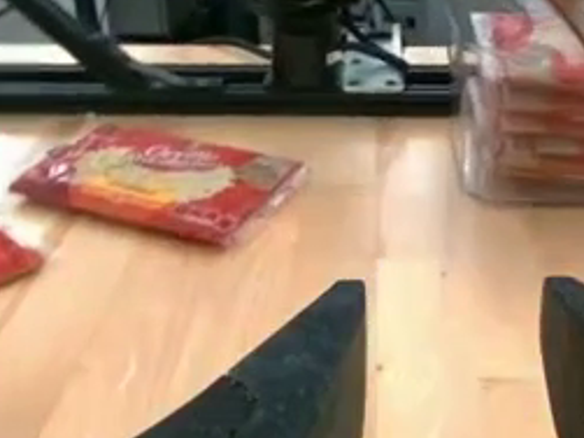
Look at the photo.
the point at <94, 119>-the point at <26, 280> closer to camera: the point at <26, 280>
estimated depth of the point at <543, 129>: 17 inches
straight-line distance the point at <87, 255> to the point at <77, 350>: 3 inches
the point at <131, 255> depth estimate: 18 inches
the point at <375, 366> depth (from camera): 14 inches
proximity winner the point at <87, 255> vs the point at <77, 350>: the point at <77, 350>
